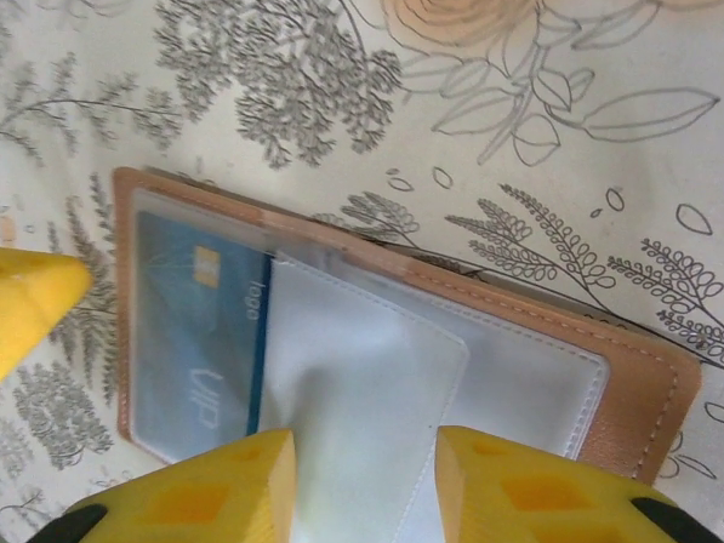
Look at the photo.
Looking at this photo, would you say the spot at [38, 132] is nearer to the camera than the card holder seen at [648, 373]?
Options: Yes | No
No
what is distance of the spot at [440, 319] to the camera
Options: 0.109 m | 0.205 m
0.109 m
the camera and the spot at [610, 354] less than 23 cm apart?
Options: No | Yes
Yes
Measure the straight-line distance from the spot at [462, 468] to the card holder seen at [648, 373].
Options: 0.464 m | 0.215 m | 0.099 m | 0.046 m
0.046 m
